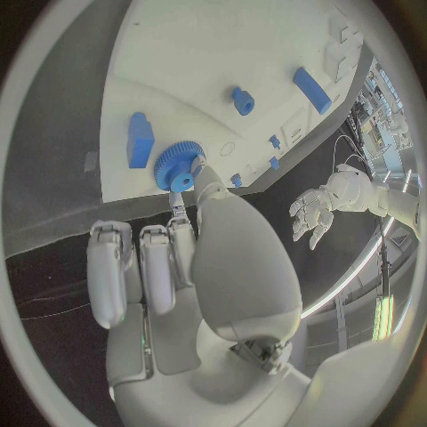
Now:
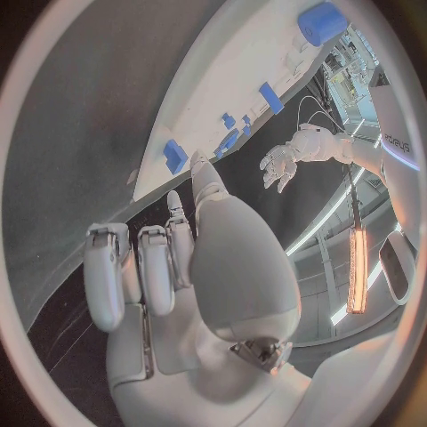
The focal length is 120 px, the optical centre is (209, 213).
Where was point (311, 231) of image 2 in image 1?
[331, 294]
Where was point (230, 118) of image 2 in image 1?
[244, 94]
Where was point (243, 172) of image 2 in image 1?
[266, 218]
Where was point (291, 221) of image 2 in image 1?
[311, 282]
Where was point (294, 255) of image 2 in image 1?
[308, 318]
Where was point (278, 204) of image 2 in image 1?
[300, 260]
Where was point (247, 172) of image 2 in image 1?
[271, 219]
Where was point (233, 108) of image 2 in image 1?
[255, 94]
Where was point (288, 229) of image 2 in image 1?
[307, 290]
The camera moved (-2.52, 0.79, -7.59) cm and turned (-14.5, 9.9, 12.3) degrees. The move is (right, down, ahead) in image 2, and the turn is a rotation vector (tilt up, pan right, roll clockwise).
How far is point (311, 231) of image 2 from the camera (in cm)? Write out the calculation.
Same point in image 1: (331, 294)
Lens distortion: too large to triangulate
Estimated depth ≈ 186.4 cm
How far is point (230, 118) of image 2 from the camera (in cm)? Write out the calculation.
Same point in image 1: (244, 94)
Lens distortion: too large to triangulate
Estimated depth ≈ 12.3 cm
